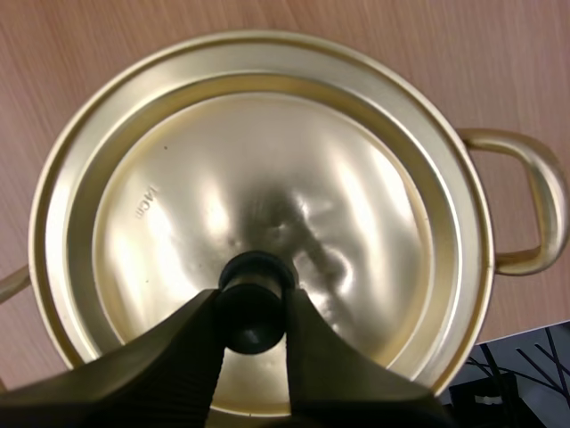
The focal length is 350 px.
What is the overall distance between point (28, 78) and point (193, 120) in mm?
124

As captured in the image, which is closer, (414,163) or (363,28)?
(414,163)

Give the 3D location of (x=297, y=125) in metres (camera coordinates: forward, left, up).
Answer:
(0.133, -0.003, 0.034)

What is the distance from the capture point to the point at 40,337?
8.90 inches

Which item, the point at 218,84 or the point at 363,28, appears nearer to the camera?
the point at 218,84

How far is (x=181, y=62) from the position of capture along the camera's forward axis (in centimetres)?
12.3

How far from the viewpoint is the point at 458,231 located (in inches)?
5.00

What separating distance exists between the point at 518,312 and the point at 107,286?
0.237 meters

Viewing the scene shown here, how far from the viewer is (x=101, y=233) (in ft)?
0.467

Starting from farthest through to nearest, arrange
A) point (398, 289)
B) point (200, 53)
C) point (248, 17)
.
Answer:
point (248, 17), point (398, 289), point (200, 53)

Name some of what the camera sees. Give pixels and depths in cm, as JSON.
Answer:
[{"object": "black knob", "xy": [253, 301], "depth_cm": 11.1}, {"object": "lid", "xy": [177, 231], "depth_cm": 14.4}]

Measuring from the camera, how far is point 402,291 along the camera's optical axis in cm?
14.3

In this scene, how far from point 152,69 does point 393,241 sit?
11.2 cm

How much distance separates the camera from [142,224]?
143 mm

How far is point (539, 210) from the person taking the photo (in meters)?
0.111

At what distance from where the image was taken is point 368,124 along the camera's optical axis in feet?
0.423

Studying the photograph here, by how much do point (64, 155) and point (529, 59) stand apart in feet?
0.744

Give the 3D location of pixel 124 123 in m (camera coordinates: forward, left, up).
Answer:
(0.128, 0.062, 0.033)
